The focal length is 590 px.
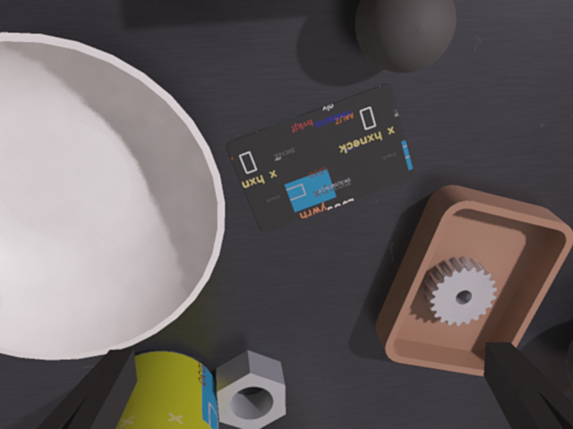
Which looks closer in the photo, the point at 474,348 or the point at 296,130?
the point at 296,130

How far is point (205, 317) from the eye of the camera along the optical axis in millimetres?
332

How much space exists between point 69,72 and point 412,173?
17.3 cm

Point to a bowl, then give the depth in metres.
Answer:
[55, 197], 0.286 metres

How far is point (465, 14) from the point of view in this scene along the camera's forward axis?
27.8 cm

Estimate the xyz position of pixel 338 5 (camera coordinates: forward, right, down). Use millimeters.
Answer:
(269, 24, -95)

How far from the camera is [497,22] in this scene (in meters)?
0.282

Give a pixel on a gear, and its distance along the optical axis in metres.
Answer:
[459, 290], 0.327 metres

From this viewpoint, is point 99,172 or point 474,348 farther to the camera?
point 474,348

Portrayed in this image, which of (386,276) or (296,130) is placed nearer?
(296,130)

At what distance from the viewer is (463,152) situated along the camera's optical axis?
309 millimetres

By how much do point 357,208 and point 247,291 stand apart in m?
0.077

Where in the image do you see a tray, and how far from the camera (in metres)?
[499,251], 0.336 metres

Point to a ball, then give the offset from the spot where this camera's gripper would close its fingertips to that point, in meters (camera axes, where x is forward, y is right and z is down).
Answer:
(405,32), offset (0.127, 0.043, -0.100)

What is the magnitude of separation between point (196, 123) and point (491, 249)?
18.0 centimetres

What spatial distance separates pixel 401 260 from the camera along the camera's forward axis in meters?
0.333

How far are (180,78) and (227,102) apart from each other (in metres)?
0.025

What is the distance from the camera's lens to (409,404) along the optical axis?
382 millimetres

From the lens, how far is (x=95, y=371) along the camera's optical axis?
0.333 feet

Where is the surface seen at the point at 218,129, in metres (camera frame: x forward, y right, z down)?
(0.286, -0.033, -0.042)

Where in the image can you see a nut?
(252,405)

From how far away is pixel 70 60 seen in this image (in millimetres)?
238
